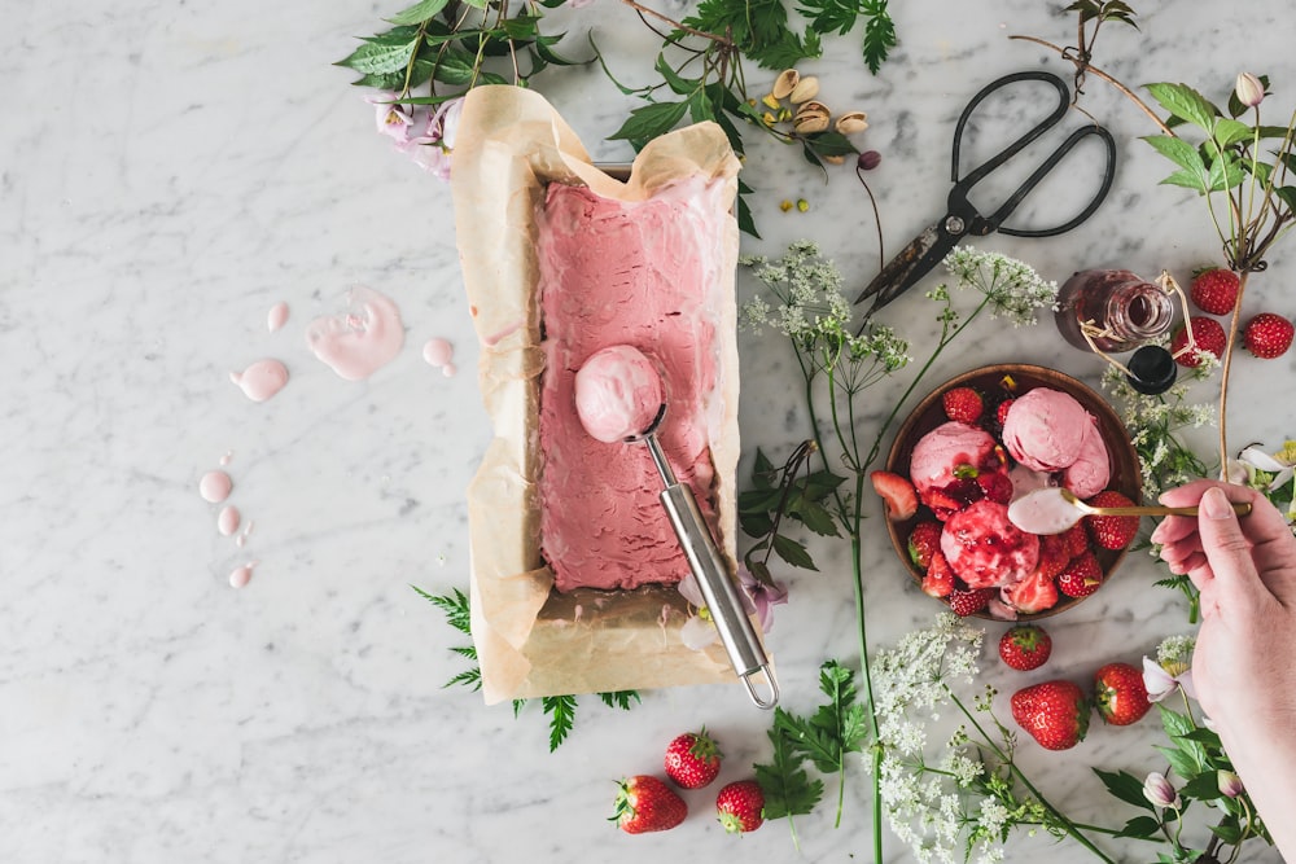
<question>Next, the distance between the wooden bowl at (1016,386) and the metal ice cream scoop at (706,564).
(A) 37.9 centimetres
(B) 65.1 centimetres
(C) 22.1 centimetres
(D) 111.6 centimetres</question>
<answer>C</answer>
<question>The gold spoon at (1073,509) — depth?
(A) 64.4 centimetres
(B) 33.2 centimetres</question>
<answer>A</answer>
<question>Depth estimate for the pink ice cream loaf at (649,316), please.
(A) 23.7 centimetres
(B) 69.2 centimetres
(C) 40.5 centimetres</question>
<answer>B</answer>
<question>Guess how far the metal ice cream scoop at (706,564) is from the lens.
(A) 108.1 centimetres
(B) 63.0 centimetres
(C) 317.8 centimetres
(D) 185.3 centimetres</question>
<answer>B</answer>
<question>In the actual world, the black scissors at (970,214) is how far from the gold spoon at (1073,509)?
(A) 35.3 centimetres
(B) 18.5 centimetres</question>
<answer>B</answer>
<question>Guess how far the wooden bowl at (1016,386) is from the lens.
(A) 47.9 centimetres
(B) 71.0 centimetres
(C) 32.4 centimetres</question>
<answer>B</answer>
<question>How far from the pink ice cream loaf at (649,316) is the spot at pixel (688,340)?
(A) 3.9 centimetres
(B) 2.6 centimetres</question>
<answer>B</answer>
